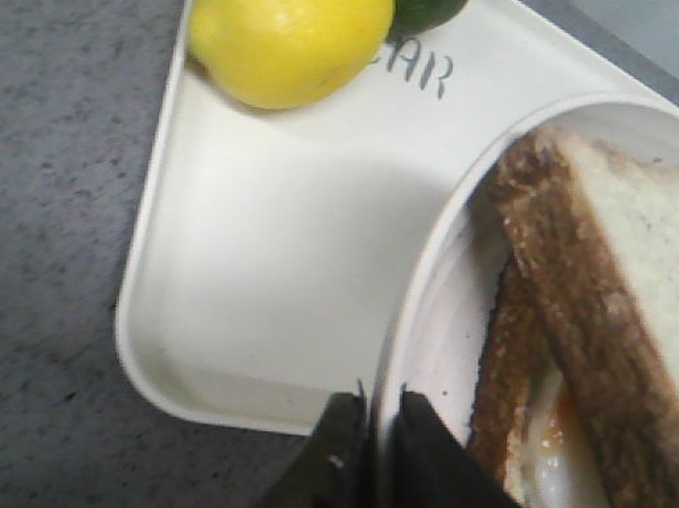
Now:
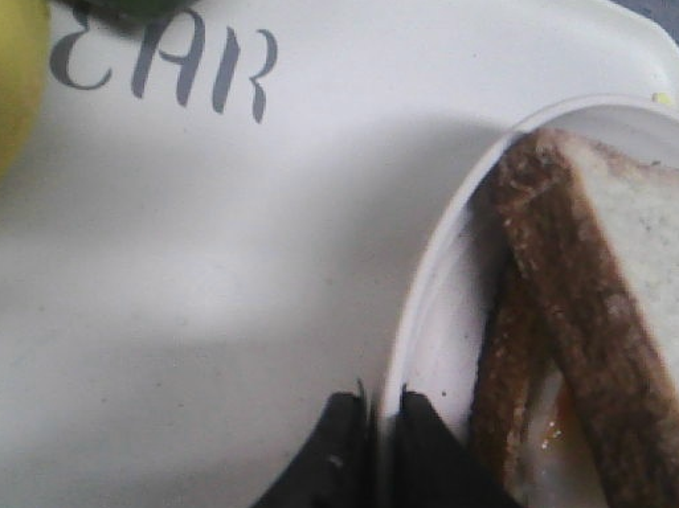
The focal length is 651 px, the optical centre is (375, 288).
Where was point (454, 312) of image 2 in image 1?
moved
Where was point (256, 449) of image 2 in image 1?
[419, 253]
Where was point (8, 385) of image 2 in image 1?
[325, 178]
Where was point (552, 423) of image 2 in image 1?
moved
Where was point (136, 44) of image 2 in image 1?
[391, 48]
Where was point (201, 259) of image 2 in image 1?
[406, 155]
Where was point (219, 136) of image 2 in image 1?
[420, 101]
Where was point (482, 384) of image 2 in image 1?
moved
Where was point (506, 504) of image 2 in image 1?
on the gripper
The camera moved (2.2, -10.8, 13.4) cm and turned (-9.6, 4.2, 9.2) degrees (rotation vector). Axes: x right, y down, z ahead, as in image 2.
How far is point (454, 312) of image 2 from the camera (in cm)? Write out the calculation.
In image 1: it moved, so can't triangulate
Depth ≈ 15.5 cm
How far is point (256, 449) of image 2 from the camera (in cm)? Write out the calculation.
In image 1: (419, 253)
Lens distortion: small
Without the rotation = (419, 253) rotated by (9.6, -4.2, -9.2) degrees = (357, 139)
Shift in y = 139 − 449 = -310 px
Pixels from centre = 139 − 288 = -149 px
Depth = (focal length × move down − pixels from centre × move ahead) / shift = (651 × (-10.8) − (-149) × 13.4) / (-310) = (-7030.8 − (-1996.6)) / (-310) = -5034.2 / (-310) = 16.2 cm
